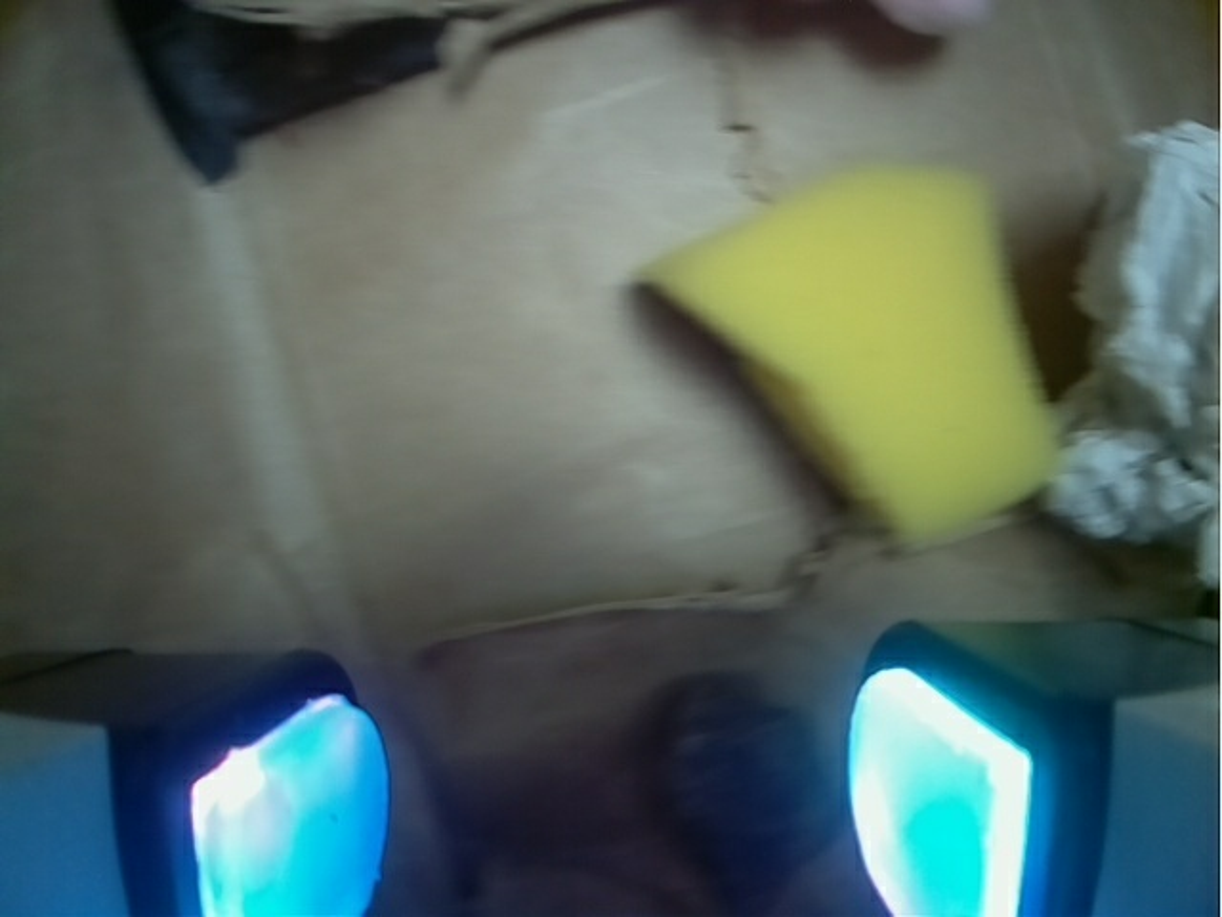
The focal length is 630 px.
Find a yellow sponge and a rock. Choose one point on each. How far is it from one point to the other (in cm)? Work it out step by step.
Yellow sponge: pixel (869, 344), depth ≈ 8.6 cm
Rock: pixel (736, 774), depth ≈ 9.9 cm
Gap in the image plane ≈ 6.8 cm
Depth gap = 9.9 - 8.6 = 1.3 cm
Distance = √(gap in the image plane² + depth gap²) = √(6.8² + 1.3²) = 6.9 cm
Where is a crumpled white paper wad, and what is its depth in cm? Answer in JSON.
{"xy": [1156, 344], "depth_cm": 7.5}
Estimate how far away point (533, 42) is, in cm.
11.0
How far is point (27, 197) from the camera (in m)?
0.092
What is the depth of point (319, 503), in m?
0.122
